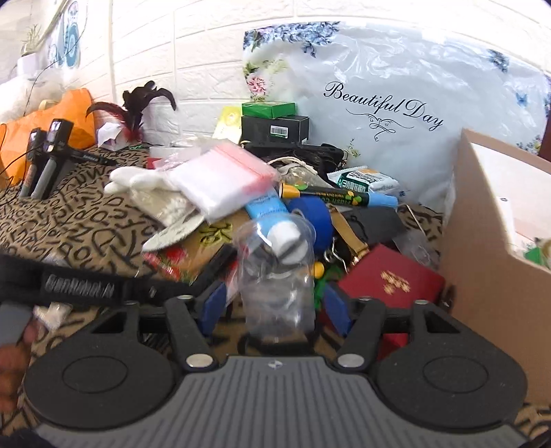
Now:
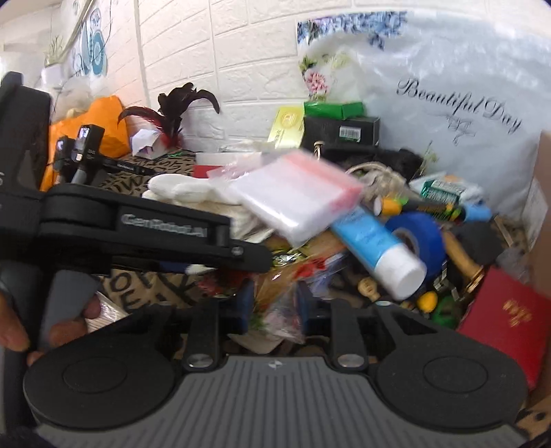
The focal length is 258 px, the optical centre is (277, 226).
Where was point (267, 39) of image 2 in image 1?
[219, 45]
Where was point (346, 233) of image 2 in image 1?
[253, 212]
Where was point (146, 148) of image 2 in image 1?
[110, 141]
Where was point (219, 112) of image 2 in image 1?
[175, 109]
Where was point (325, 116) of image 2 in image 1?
[258, 116]
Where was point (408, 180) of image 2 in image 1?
[327, 172]
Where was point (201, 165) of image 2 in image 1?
[154, 158]
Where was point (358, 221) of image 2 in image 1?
[265, 203]
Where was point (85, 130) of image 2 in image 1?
[57, 123]
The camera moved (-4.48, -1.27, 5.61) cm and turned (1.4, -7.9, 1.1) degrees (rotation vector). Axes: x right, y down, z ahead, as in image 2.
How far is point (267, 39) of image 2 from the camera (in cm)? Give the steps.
In image 1: (219, 45)
Lens distortion: too large to triangulate
Depth ≈ 36.5 cm
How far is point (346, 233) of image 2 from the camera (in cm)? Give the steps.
In image 1: (253, 212)
Lens distortion: small
Without the rotation = (253, 212) rotated by (-1.4, 7.9, -1.1) degrees = (288, 218)
Disparity in x = 288 - 346 = -58 px
Pixels from centre = 288 - 277 = 11 px
Depth = (focal length * move right - pixels from centre * move ahead) / disparity = (258 * (-4.48) - 11 * 5.61) / (-58) = (-1155.84 - 61.71) / (-58) = -1217.55 / (-58) = 21.0 cm
